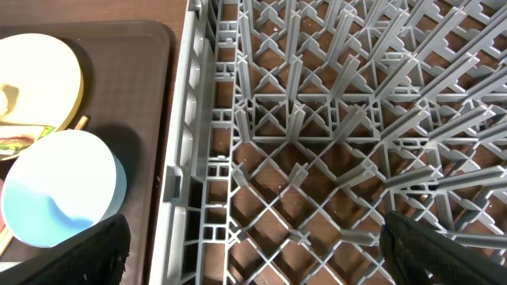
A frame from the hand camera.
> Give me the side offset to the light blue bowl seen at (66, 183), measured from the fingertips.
Left: 22.0 centimetres
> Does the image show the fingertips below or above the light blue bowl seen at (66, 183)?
Below
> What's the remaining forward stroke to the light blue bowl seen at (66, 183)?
About 18.0 centimetres
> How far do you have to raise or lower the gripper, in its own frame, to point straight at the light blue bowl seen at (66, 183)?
Down: 9.9 centimetres
